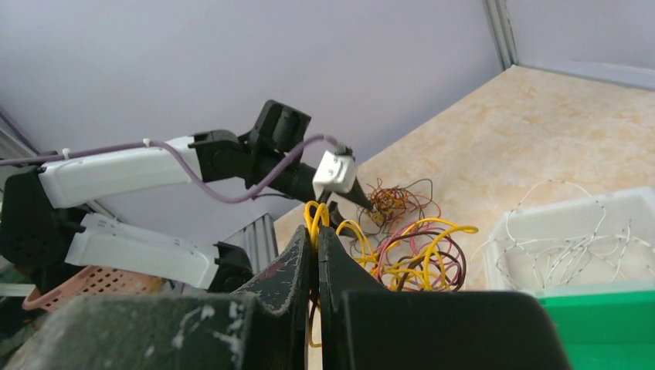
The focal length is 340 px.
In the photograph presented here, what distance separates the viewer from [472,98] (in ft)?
2.578

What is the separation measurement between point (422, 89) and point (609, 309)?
64.3 centimetres

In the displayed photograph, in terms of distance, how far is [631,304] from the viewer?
284 millimetres

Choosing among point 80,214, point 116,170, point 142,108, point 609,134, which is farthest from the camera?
point 142,108

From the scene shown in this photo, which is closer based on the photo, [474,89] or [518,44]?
[518,44]

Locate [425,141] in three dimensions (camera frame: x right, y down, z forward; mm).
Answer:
(221, -104, 753)

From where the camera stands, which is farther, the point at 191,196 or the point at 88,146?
the point at 191,196

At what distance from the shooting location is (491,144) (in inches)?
24.98

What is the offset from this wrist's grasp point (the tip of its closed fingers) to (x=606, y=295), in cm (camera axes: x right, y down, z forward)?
(25.4, 7.7, 14.7)

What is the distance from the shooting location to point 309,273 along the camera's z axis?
102 millimetres

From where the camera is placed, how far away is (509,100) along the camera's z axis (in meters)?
0.708

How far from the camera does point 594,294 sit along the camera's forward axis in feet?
0.988

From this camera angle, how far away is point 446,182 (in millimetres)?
624

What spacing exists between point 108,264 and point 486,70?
35.60 inches

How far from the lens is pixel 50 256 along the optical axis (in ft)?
1.365

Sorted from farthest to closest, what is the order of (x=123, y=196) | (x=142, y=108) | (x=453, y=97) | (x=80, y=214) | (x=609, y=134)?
(x=453, y=97)
(x=123, y=196)
(x=142, y=108)
(x=609, y=134)
(x=80, y=214)

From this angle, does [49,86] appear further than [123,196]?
No

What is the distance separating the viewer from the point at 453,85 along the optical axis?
0.845 metres

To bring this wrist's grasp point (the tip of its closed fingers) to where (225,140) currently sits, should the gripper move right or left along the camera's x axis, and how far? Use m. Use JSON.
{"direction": "left", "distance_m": 0.134}

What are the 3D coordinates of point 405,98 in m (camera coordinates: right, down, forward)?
(0.192, -0.222, 0.829)

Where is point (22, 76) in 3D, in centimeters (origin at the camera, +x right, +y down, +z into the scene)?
(-57.7, -20.9, 62.4)

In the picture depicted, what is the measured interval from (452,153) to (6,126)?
88.1 cm

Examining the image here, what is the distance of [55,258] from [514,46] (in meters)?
0.984

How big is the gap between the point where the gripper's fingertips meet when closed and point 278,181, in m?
0.351

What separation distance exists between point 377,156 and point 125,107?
0.565 m

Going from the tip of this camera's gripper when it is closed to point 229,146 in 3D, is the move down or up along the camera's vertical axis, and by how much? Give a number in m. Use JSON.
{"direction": "up", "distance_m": 0.076}

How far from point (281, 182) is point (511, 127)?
46.0cm
